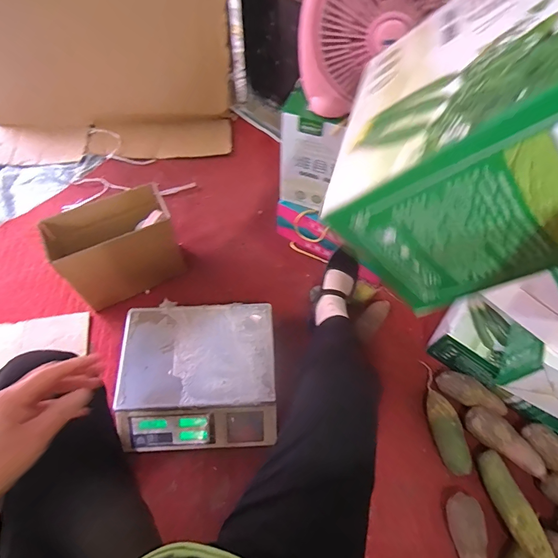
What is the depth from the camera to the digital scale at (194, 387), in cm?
82.5
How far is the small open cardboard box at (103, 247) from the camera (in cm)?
92.9
